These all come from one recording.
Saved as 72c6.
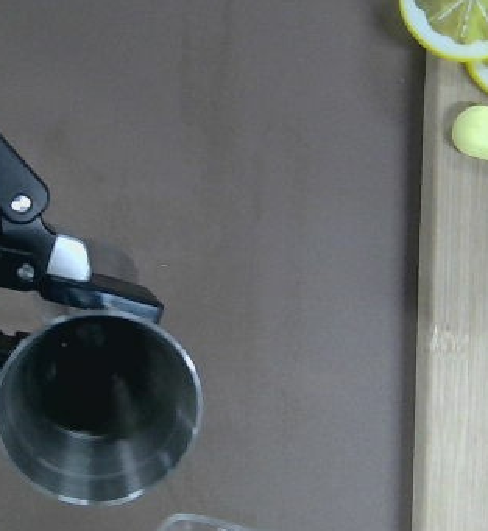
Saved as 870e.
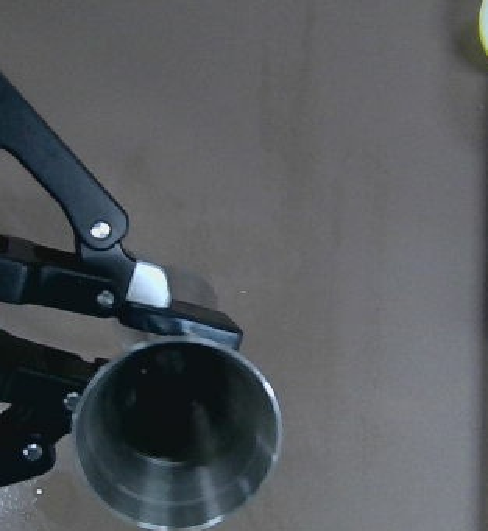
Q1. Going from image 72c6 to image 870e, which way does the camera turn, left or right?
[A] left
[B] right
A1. A

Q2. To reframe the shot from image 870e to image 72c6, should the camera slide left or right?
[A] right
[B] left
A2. A

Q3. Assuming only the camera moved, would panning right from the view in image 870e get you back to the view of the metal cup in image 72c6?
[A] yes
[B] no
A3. A

